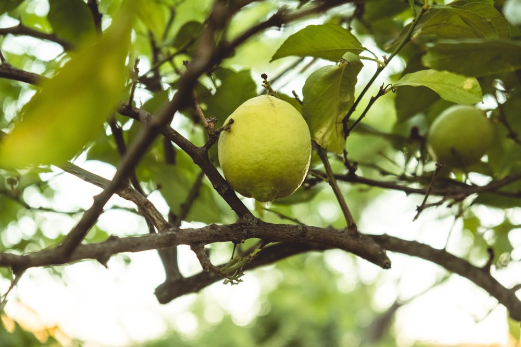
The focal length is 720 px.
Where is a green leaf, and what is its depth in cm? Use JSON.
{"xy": [330, 101], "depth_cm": 51.8}
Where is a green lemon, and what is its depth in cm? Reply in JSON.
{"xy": [265, 149], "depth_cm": 47.5}
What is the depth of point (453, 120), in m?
0.670
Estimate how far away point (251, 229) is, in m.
0.463
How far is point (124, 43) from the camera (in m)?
0.329
